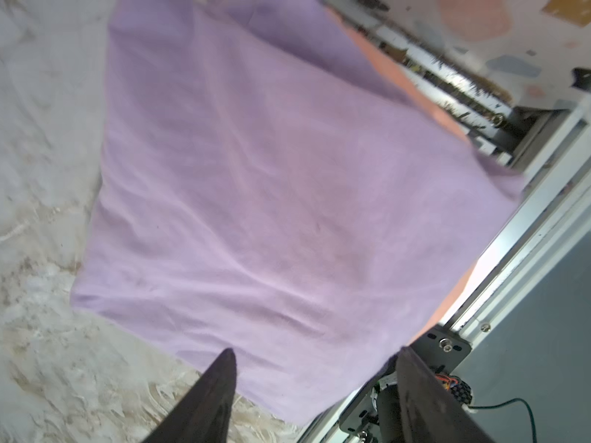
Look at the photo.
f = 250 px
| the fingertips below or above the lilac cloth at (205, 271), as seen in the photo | below |
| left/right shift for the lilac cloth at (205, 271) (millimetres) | 71 to the left |
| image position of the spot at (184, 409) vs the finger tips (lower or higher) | lower |
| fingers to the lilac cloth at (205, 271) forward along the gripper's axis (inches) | 2.7 |
